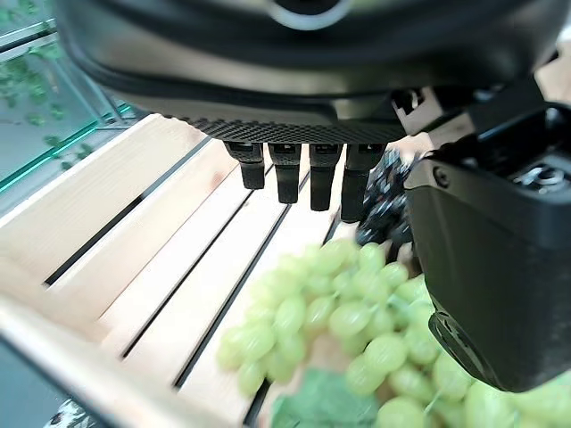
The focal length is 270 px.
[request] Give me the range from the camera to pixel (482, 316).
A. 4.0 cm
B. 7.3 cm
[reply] B
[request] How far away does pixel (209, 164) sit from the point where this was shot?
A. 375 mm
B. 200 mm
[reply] A
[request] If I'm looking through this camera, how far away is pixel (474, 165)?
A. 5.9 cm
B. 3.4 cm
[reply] A
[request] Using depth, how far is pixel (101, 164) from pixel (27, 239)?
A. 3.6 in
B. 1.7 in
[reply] A
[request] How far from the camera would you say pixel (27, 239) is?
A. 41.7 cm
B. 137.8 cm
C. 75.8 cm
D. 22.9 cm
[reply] D
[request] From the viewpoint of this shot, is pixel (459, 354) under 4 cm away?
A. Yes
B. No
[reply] B
